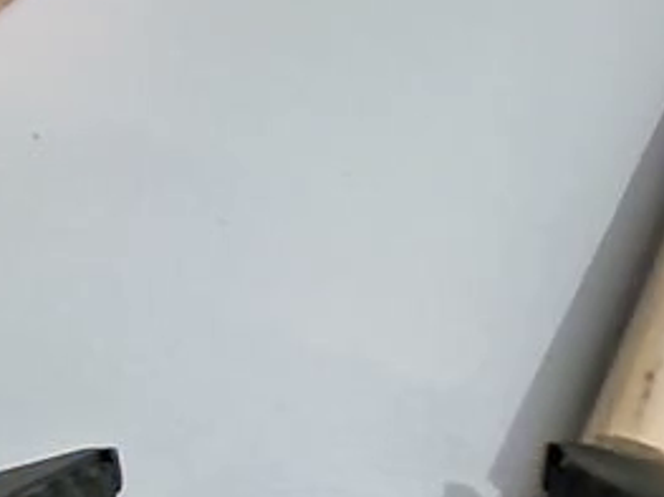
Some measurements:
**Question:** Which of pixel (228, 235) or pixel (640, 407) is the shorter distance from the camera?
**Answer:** Pixel (640, 407), by the look of it.

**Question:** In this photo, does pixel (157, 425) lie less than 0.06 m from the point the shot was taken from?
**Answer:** no

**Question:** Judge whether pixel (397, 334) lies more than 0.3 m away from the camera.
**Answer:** no

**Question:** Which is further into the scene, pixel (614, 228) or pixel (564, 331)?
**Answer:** Pixel (614, 228) lies farther out.

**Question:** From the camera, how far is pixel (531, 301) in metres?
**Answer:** The depth is 0.152 m.

